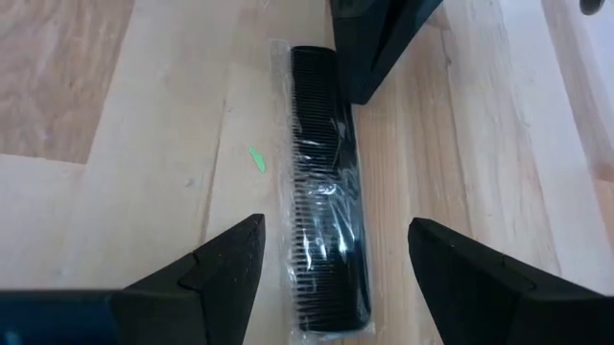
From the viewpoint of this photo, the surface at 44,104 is 11 cm away.
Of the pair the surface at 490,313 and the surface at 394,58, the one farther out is the surface at 394,58.
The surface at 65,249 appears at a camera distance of 10 cm.
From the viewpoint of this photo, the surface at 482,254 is 7 cm away.
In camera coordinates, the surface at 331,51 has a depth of 16 cm.
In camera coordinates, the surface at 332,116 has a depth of 15 cm.
